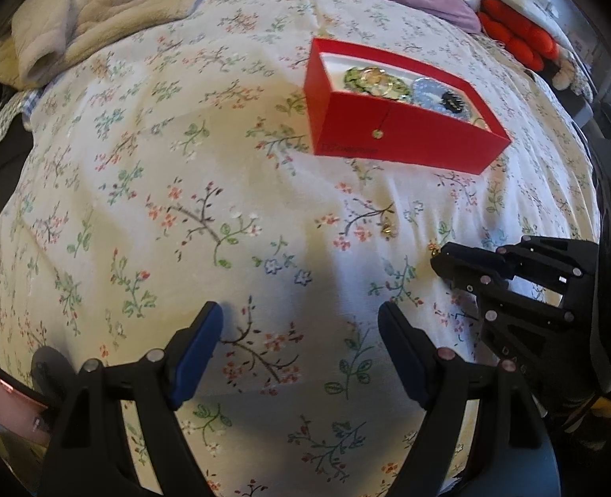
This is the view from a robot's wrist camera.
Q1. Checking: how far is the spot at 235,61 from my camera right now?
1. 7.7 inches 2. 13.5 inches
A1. 1.

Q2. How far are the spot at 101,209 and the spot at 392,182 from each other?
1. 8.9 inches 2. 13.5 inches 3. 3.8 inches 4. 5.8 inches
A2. 1.

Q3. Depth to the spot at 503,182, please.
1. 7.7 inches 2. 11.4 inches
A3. 1.

